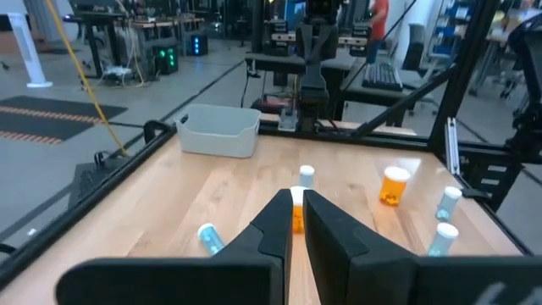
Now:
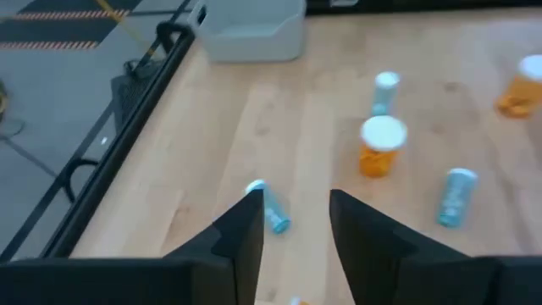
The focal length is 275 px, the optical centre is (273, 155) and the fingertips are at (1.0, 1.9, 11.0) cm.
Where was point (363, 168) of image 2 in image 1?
[292, 225]
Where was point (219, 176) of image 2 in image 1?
[178, 223]
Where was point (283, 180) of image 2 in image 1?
[228, 230]
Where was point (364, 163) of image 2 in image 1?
[293, 222]
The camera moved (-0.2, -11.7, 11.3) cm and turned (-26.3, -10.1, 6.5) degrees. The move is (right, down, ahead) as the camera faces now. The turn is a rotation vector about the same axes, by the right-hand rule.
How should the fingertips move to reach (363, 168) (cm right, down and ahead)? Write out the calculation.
Match in image 1: (292, 225)
Lens distortion: small
Without the rotation = (292, 225) rotated by (26.3, 10.1, -6.5) degrees = (343, 91)
Parallax in y = 91 − 168 = -77 px
Pixels from centre = 91 − 155 = -64 px
Depth = (focal length × move down − pixels from centre × move ahead) ÷ parallax = (275 × (-11.7) − (-64) × 11.3) ÷ (-77) = (-3217.5 − (-723.2)) ÷ (-77) = -2494.3 ÷ (-77) = 32.4 cm
Right of the camera = (x − centre x) × depth ÷ focal length = (363 − 273) × 32.4 ÷ 275 = 10.6 cm
Down from the camera = (y − centre y) × depth ÷ focal length = (168 − 155) × 32.4 ÷ 275 = 1.5 cm
Offset = (right, down, depth) − fingertips = (10.6, 1.5, 32.4) − (1.0, 1.9, 11.0) = (9.6, -0.4, 21.4) cm
If I closed now, would that point be between the fingertips? no
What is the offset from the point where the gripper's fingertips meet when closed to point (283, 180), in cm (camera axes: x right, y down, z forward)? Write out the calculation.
Match in image 1: (228, 230)
Lens distortion: small
Without the rotation = (228, 230) rotated by (26.3, 10.1, -6.5) degrees = (279, 103)
Parallax in y = 103 − 180 = -77 px
Pixels from centre = 103 − 155 = -52 px
Depth = (focal length × move down − pixels from centre × move ahead) ÷ parallax = (275 × (-11.7) − (-52) × 11.3) ÷ (-77) = (-3217.5 − (-587.6)) ÷ (-77) = -2629.9 ÷ (-77) = 34.2 cm
Right of the camera = (x − centre x) × depth ÷ focal length = (283 − 273) × 34.2 ÷ 275 = 1.2 cm
Down from the camera = (y − centre y) × depth ÷ focal length = (180 − 155) × 34.2 ÷ 275 = 3.1 cm
Offset = (right, down, depth) − fingertips = (1.2, 3.1, 34.2) − (1.0, 1.9, 11.0) = (0.2, 1.2, 23.2) cm
If I closed now, would that point be between the fingertips? no
